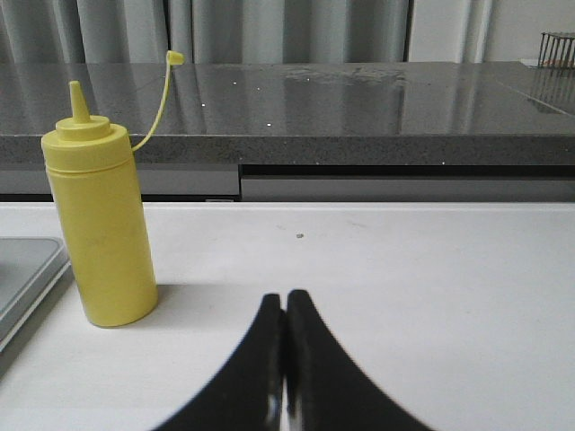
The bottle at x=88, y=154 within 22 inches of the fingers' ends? yes
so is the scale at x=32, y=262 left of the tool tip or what yes
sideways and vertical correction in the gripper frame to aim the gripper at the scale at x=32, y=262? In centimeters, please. left: 23.5 centimeters, down: 12.1 centimeters
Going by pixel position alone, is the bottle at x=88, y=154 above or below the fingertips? above
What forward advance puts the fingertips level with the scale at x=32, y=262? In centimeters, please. 26.3 centimeters
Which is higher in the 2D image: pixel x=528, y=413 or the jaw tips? the jaw tips
